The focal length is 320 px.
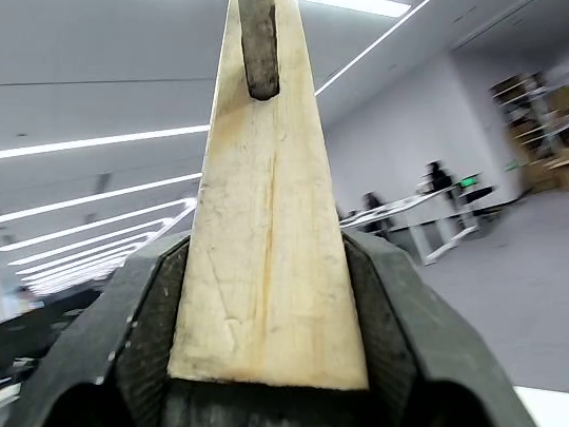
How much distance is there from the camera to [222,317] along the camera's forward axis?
7.1 centimetres

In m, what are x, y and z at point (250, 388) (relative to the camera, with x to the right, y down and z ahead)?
(-0.007, 0.036, 0.064)

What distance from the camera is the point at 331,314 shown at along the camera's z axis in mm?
72

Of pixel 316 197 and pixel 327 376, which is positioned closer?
pixel 327 376

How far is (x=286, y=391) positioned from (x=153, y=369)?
0.088 ft

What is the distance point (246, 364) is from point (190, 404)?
0.013m

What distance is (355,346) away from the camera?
0.068m

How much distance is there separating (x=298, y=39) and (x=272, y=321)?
0.368ft

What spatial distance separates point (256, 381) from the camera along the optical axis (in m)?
0.065

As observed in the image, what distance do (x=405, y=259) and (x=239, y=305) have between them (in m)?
0.038

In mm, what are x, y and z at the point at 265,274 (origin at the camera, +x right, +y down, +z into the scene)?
(-5, 15, 77)

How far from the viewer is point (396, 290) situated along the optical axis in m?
0.061

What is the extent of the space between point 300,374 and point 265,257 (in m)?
0.027

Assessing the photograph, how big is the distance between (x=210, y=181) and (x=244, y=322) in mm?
42

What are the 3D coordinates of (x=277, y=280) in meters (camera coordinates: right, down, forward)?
(-0.002, 0.016, 0.076)

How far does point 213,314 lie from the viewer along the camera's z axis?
0.235ft

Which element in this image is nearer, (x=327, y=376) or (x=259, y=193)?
(x=327, y=376)

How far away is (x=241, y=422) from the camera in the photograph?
0.061 meters

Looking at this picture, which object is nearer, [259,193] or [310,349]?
[310,349]

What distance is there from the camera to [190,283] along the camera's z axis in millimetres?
76

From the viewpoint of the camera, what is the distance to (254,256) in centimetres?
7.9
